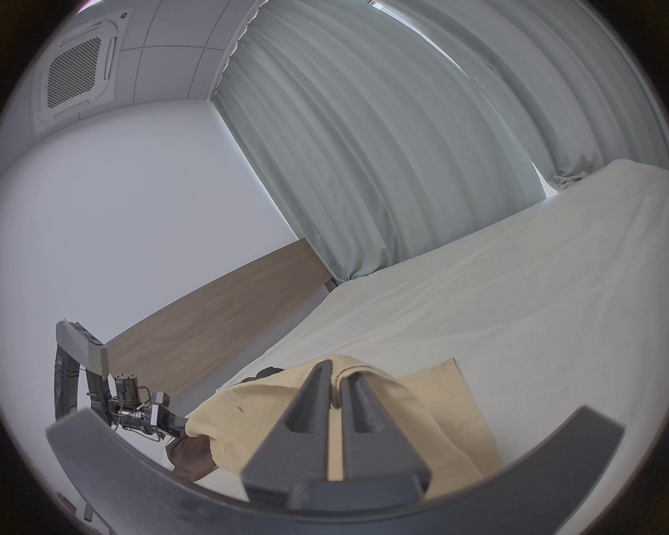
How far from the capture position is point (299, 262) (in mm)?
1313

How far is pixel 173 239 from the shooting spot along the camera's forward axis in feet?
2.864

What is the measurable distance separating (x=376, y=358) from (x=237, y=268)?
1.019 meters

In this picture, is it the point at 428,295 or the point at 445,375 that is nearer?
the point at 445,375

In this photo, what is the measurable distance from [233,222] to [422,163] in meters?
1.235

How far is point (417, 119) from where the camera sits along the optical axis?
67.1 centimetres

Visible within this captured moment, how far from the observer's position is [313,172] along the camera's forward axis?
113.9cm

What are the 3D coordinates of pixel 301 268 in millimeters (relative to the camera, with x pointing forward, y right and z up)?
(1303, -234, -2)

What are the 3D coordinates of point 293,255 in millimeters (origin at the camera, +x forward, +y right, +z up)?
(1306, -295, 94)

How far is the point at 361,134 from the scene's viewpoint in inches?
33.60

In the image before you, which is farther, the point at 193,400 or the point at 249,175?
the point at 249,175

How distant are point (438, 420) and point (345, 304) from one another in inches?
29.02

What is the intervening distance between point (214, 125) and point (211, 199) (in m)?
0.979

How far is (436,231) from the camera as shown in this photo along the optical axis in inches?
35.32

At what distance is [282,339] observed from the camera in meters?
0.901

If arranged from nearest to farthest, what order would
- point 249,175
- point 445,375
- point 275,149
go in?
point 445,375 → point 275,149 → point 249,175

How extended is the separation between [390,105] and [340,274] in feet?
3.737

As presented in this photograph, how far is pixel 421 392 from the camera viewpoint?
24.1 centimetres

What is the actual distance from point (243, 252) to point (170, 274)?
1.598 ft

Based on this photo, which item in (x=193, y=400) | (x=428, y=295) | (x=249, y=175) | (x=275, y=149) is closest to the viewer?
(x=428, y=295)

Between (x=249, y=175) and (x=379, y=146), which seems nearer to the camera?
(x=379, y=146)

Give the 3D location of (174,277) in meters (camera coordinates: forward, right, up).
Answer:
(0.817, -0.899, -0.053)

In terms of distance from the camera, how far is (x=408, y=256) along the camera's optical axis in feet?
3.403
